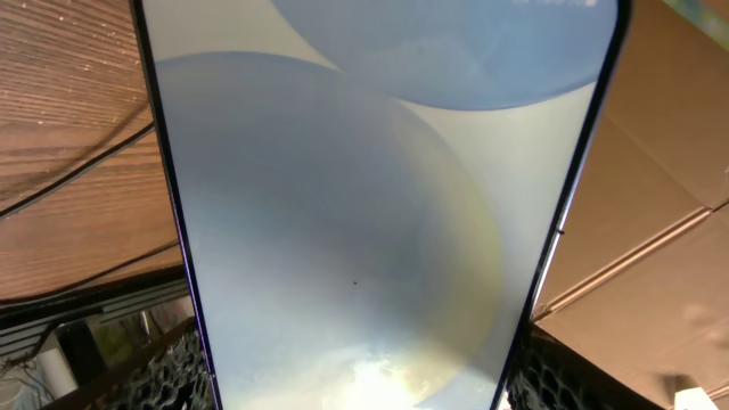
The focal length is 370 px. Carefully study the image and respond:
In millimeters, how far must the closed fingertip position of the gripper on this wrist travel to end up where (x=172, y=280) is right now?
414

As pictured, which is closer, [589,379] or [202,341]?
[589,379]

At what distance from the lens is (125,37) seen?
0.636 feet

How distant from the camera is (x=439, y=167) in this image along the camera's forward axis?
0.07 metres

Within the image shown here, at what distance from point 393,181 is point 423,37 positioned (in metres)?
0.03

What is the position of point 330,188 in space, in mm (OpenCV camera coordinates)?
(-7, -3, 70)

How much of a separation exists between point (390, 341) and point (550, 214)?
0.147 ft

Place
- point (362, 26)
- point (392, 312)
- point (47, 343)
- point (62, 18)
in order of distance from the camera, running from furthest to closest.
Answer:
1. point (47, 343)
2. point (62, 18)
3. point (392, 312)
4. point (362, 26)

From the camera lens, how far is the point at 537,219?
2.86 inches

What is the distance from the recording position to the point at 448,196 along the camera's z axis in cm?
7.1

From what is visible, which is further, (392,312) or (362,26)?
(392,312)

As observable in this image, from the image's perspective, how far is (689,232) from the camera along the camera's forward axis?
0.76 metres

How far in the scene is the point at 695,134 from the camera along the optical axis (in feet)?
2.42

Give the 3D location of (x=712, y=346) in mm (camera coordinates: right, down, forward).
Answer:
(713, 291, 755)

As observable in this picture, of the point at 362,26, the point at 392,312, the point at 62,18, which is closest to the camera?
the point at 362,26

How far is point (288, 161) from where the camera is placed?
6.8cm

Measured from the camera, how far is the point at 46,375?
1.122ft

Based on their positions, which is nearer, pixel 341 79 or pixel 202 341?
pixel 341 79

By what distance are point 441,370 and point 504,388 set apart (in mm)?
18

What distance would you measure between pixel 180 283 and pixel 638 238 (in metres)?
0.89

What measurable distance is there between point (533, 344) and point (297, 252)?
56 mm

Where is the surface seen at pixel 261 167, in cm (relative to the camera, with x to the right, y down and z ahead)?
(-1.9, -0.7, 6.8)

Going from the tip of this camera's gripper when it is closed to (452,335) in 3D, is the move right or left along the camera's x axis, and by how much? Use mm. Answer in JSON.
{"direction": "right", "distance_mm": 21}

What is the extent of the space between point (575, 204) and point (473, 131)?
91.1 cm

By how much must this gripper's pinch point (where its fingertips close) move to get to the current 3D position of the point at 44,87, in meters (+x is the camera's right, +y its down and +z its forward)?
(-0.164, -0.094, 0.093)

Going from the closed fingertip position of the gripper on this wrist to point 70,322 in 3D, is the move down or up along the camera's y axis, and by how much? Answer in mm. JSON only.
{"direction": "down", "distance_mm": 77}

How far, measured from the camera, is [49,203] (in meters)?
0.25
